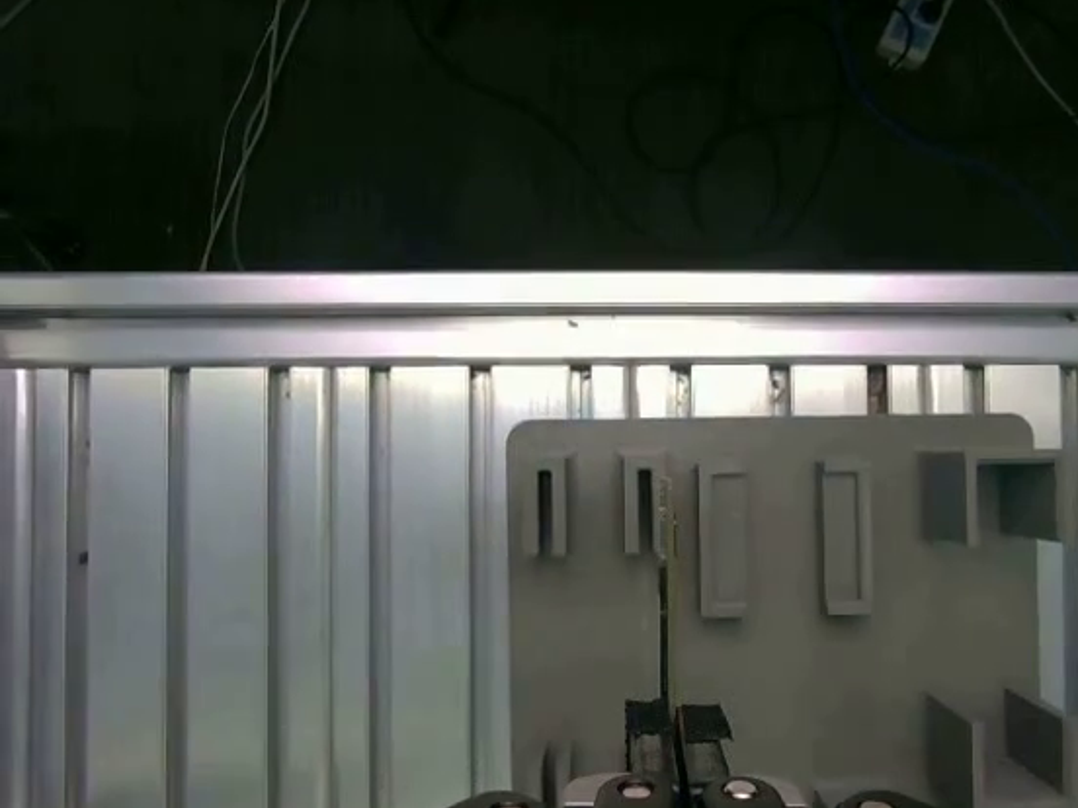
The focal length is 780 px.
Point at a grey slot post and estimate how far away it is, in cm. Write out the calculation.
Pixel: (844, 477)
Endpoints: (845, 459), (845, 615)
Size in pixels = 615 - 459 = 156 px
Physical size ≈ 5.9 cm
Distance from the camera = focal length · physical size / size in pixels = 780 · 5.9 / 156 = 29.5 cm
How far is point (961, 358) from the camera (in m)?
0.313
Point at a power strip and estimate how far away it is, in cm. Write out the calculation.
Pixel: (909, 38)
Endpoints: (897, 5), (942, 25)
Size in pixels = √((942 - 897)² + (25 - 5)²) = 49 px
Physical size ≈ 7.4 cm
Distance from the camera = focal length · physical size / size in pixels = 780 · 7.4 / 49 = 117.8 cm
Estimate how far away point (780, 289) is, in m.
0.311
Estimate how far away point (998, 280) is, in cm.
31.4
